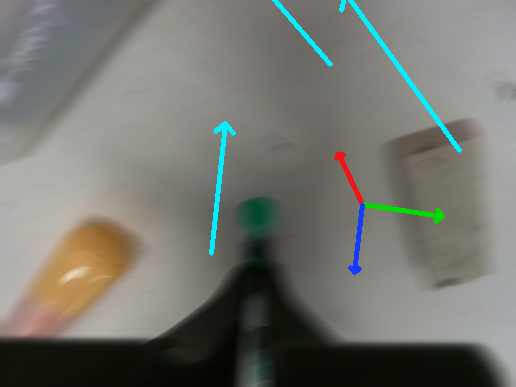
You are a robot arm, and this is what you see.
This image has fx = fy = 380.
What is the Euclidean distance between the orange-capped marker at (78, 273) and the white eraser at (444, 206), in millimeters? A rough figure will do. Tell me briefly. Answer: Around 124 mm, point to point.
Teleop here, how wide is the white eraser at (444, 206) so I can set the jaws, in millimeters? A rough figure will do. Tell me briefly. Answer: I'd estimate 21 mm.
